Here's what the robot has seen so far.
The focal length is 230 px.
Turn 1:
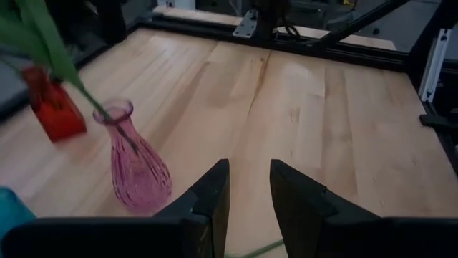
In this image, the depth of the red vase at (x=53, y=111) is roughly 34 centimeters.
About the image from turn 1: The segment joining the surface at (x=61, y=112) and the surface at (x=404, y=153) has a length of 54 centimeters.
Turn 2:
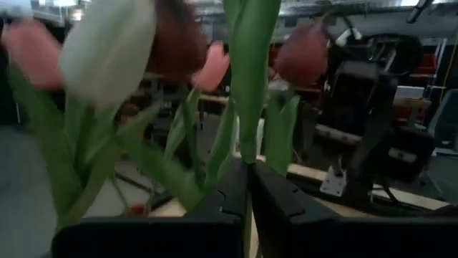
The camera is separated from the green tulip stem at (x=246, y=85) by 9 centimeters.
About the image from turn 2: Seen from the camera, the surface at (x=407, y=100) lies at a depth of 196 centimeters.
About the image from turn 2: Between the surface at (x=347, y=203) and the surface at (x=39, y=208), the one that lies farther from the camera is the surface at (x=39, y=208).
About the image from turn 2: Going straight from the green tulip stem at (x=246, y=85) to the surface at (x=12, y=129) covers 476 centimeters.
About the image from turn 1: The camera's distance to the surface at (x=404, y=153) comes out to 37 centimeters.
